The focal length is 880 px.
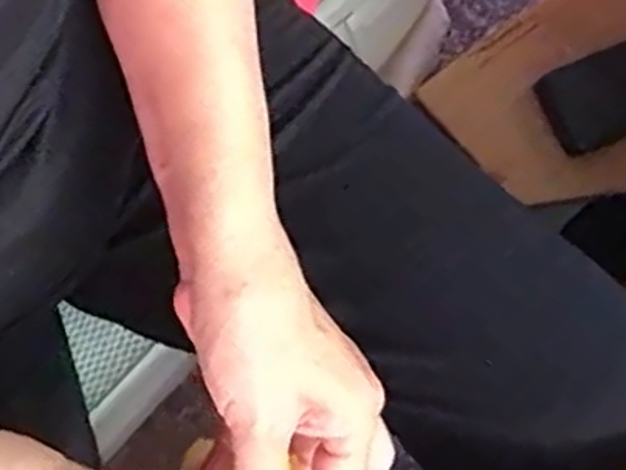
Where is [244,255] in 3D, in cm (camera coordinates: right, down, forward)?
(-2.6, 0.7, 32.7)

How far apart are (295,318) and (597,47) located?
1.819ft

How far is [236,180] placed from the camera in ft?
1.099

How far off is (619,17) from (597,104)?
7.9cm

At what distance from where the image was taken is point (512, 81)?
79.2 centimetres

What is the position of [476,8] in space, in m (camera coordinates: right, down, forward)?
(0.176, -0.249, 0.981)

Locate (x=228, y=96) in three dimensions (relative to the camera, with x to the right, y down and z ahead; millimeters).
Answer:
(-33, -53, 338)

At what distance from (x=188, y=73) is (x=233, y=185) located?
1.82 inches

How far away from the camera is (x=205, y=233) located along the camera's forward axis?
12.91 inches

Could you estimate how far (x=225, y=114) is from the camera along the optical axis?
0.335 meters

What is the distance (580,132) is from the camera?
77.3 cm

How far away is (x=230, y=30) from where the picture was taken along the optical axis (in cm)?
34.3

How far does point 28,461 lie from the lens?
337 millimetres

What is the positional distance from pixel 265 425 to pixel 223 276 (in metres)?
0.058

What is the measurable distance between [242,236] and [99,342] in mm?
221

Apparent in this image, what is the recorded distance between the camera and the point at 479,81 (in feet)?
2.623

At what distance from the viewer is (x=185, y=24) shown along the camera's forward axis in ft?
1.088
